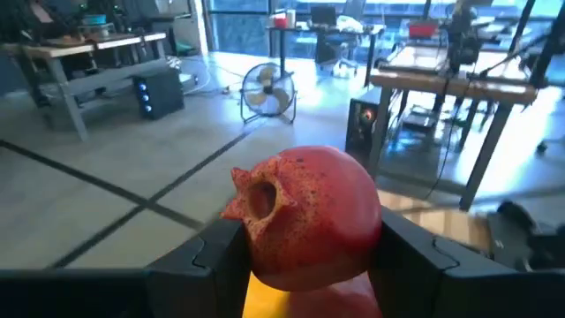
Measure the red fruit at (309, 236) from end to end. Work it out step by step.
True size ≈ 3.9 cm
Edges: (282, 152), (326, 285)
Size in the image = √((326 − 282)² + (285 − 152)²) = 140 px
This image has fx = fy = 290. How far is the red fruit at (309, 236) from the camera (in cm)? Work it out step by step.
Distance = focal length × true size ÷ size in the image = 290 × 3.9 ÷ 140 = 8.1 cm
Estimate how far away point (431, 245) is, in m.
0.069
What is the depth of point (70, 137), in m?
2.699
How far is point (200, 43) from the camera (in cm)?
462.2
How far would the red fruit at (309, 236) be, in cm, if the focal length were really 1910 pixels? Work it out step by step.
Distance = focal length × true size ÷ size in the image = 1910 × 3.9 ÷ 140 = 53.2 cm
